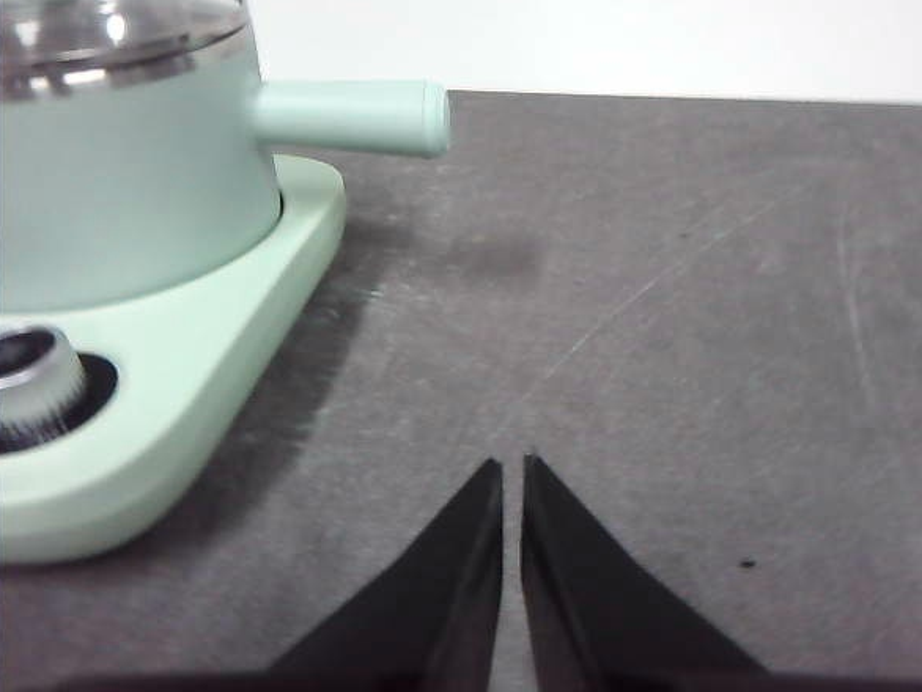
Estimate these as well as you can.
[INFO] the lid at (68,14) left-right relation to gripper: left
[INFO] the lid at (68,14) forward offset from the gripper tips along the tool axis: 0.174 m
